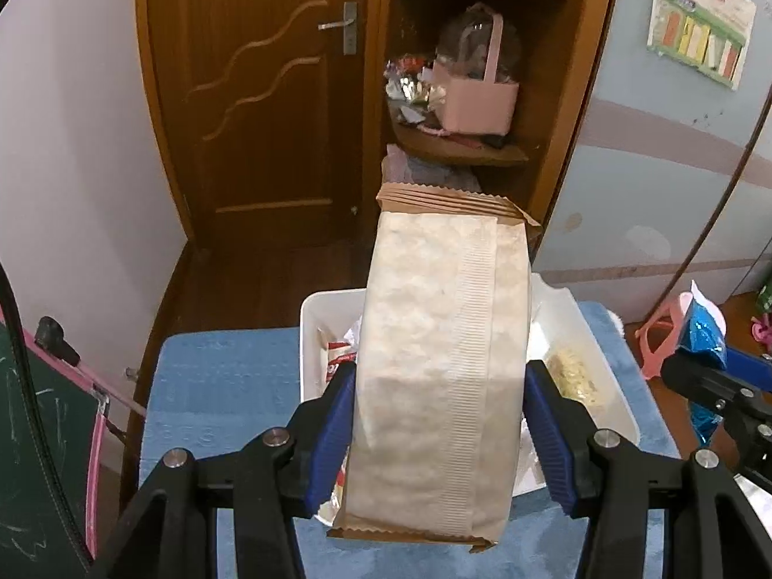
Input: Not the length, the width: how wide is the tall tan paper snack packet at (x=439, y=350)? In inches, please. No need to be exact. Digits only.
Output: 2
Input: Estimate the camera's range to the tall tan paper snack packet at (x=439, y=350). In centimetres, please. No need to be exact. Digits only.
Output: 11
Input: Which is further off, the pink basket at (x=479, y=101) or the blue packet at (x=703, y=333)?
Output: pink basket
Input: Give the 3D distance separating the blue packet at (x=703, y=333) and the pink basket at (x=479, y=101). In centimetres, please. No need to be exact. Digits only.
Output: 77
